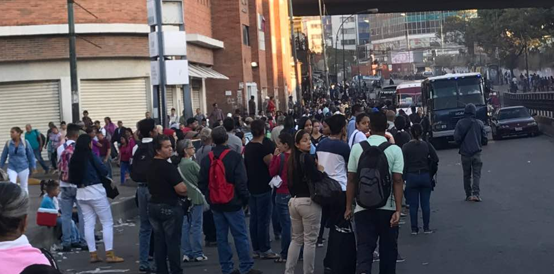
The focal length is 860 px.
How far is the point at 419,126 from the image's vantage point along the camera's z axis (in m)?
13.3

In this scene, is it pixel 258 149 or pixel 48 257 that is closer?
pixel 48 257

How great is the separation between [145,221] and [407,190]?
173 inches

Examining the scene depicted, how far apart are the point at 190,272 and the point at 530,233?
4.86 m

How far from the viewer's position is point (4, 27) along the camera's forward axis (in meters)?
30.0

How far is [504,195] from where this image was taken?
55.8 ft

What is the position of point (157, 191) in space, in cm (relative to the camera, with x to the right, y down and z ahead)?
(-133, 60, 959)

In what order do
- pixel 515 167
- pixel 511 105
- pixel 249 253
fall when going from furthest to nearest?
pixel 511 105 → pixel 515 167 → pixel 249 253

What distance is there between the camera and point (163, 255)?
9.92 m

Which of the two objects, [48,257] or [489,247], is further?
[489,247]

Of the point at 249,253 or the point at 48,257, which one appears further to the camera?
the point at 249,253

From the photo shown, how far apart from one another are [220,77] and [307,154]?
30.4 meters

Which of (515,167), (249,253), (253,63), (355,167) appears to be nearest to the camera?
(355,167)

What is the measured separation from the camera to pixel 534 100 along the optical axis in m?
51.3

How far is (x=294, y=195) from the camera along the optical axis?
9500mm

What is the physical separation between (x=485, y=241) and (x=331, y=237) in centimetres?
352

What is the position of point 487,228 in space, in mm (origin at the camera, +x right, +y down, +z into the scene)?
(3174, 1374, 12961)

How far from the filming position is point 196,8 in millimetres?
39156

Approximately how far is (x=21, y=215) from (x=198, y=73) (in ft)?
107

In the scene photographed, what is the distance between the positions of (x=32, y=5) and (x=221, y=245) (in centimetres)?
2267

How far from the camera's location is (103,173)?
38.2 ft

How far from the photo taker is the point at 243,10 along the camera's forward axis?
149ft

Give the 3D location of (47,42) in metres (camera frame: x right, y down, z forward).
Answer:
(-8.20, -3.38, 30.78)
